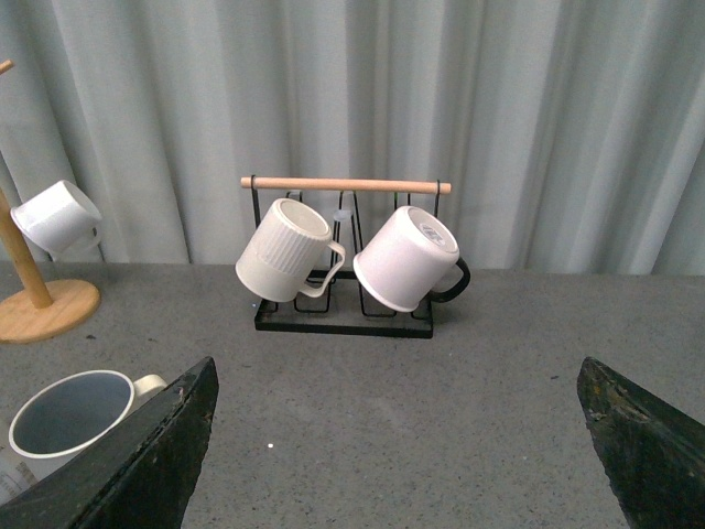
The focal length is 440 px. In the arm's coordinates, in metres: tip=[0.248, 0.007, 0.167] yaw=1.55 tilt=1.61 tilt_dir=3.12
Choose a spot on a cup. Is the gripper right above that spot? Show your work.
Cup: at (69, 419)
Where the gripper would land: below the image
Gap right in the image ~ -0.246 m
Gap up in the image ~ 0.179 m
Image right, in the arm's axes = (cos(yaw), sin(yaw)) = (cos(1.55), sin(1.55)) = (0.021, 1.000)
Image up, in the arm's axes = (-sin(yaw), cos(yaw)) = (-1.000, 0.021)
Move = gap right * image right + gap up * image up = -0.246 * (0.021, 1.000) + 0.179 * (-1.000, 0.021) = (-0.184, -0.242) m
Target = tip + move = (0.248, 0.007) + (-0.184, -0.242) = (0.064, -0.235) m
Distance to move = sqrt((-0.184)**2 + (-0.242)**2) = 0.304 m
Lined up (within 0.02 m)? 0.304 >= 0.02, so no
